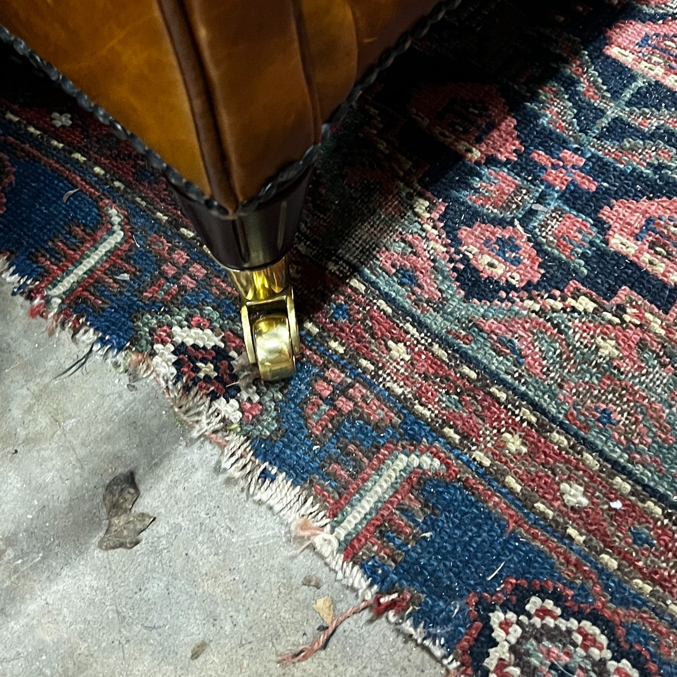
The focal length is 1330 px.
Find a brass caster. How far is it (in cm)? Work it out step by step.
Position in the image: (269, 320)
Endpoints: (262, 268), (278, 380)
Span in the image = √((278 − 262)² + (380 − 268)²) = 113 px
Real span ≈ 6.3 cm
Distance from the camera = focal length × real span / span in the image = 1330 × 6.3 / 113 = 74.2 cm
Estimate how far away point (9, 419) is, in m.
0.753
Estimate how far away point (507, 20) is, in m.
0.940
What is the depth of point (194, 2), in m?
0.522
